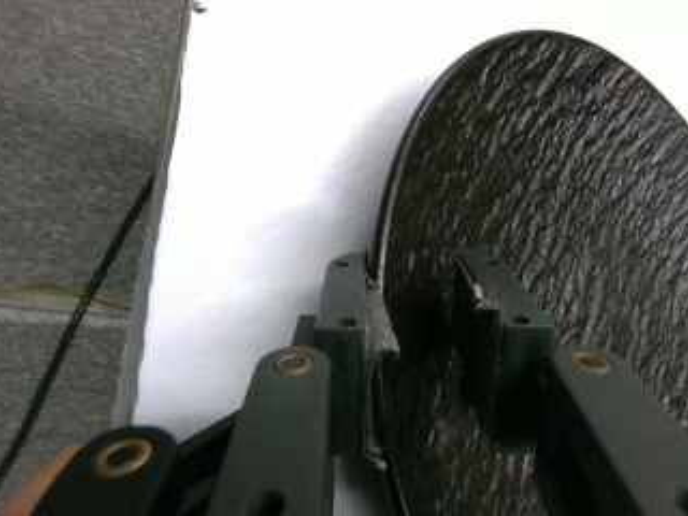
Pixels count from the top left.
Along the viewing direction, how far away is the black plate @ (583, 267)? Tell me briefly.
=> Its depth is about 16 cm.
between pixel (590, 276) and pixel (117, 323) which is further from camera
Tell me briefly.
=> Pixel (117, 323) lies farther out.
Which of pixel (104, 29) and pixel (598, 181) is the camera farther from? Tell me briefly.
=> That would be pixel (104, 29).
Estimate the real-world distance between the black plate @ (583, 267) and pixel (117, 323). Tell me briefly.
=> 69 cm
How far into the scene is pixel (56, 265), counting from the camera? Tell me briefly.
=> Pixel (56, 265) sits about 68 cm away.
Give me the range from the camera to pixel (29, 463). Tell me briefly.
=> Estimated at 63 cm.
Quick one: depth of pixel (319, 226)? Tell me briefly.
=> The camera is 13 cm from pixel (319, 226).
